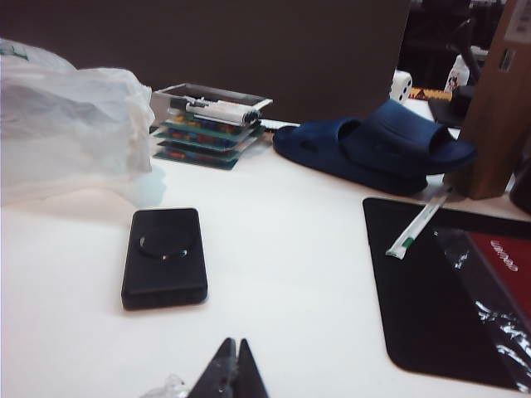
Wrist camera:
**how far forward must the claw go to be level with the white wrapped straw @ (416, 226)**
~0.316 metres

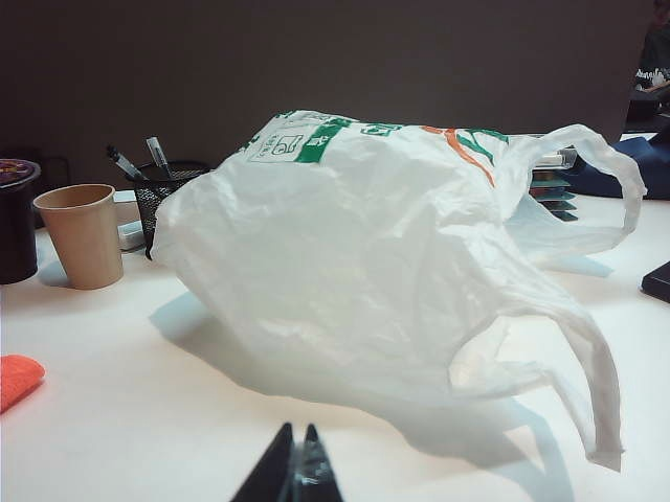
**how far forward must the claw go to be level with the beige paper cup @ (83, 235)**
~0.350 metres

